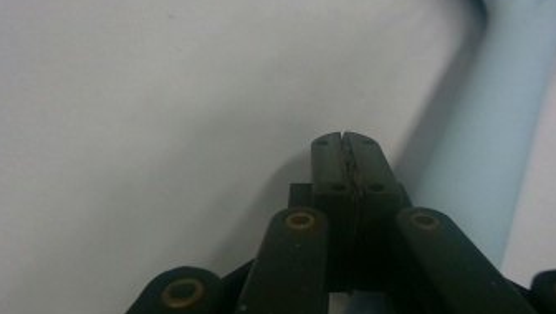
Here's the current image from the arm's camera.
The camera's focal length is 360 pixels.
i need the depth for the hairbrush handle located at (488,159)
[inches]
Approximately 3.4in.
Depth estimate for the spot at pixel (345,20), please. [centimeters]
Approximately 12.8cm.
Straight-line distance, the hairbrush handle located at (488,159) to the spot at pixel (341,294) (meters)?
Approximately 0.050m.
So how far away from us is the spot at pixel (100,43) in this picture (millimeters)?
Approximately 139mm.
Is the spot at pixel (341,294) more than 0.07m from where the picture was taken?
Yes.
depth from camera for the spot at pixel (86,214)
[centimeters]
Approximately 12.1cm.
